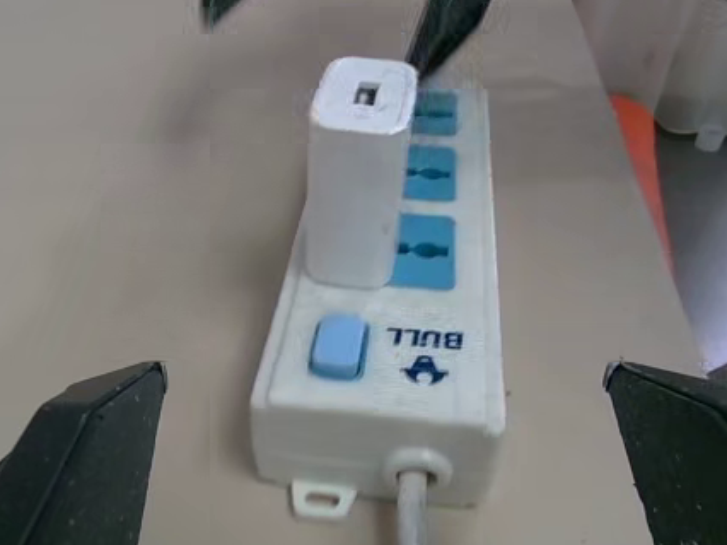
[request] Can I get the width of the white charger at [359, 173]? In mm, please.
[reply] 22
